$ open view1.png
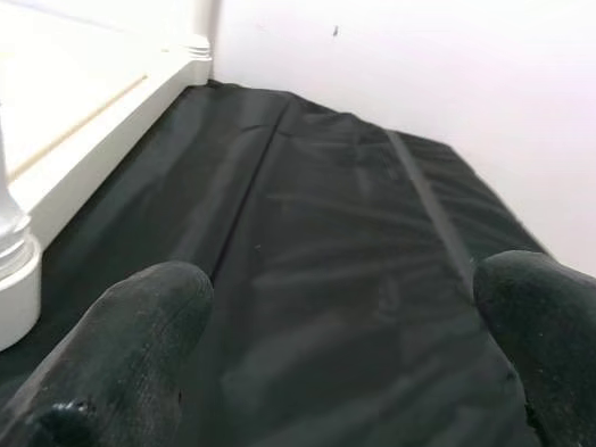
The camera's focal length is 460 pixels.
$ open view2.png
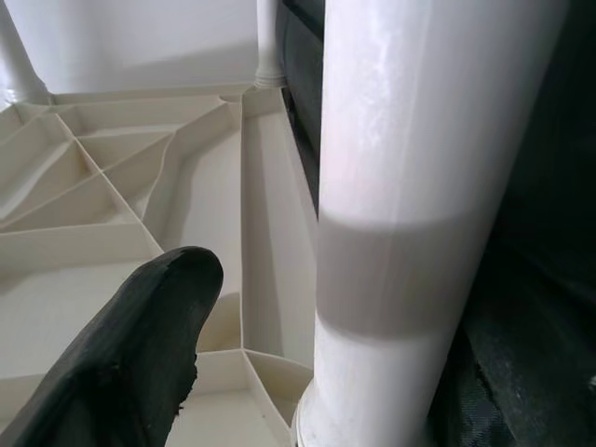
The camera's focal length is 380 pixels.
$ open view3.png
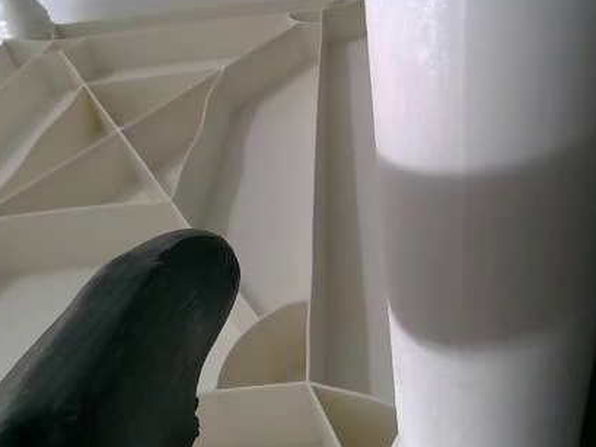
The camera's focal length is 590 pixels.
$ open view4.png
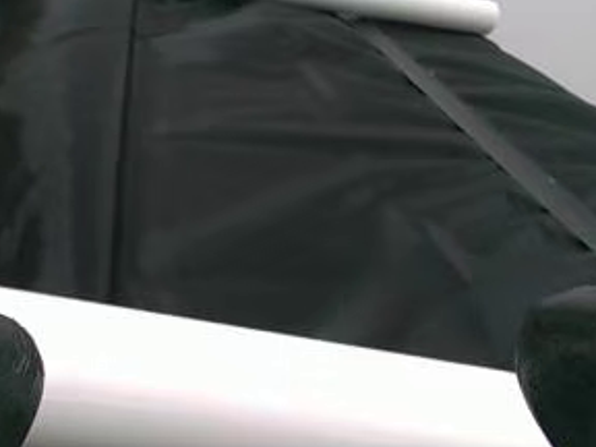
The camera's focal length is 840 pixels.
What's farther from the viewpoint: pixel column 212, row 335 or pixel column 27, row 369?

Pixel column 212, row 335

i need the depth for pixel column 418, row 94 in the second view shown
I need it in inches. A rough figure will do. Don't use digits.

Two inches

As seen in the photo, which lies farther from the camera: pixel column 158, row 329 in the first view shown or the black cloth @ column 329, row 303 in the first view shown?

The black cloth @ column 329, row 303 in the first view shown

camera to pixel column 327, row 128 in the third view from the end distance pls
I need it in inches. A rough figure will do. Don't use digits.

Three inches

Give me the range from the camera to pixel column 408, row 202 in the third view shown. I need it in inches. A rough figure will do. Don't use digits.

Three inches

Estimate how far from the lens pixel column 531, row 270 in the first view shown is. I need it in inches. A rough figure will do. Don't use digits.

Three inches

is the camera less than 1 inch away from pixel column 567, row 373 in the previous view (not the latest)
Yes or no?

No

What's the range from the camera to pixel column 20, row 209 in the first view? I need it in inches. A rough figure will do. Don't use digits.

Eight inches

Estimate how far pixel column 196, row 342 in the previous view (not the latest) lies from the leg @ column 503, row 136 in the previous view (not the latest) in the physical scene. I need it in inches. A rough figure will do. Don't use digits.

Two inches

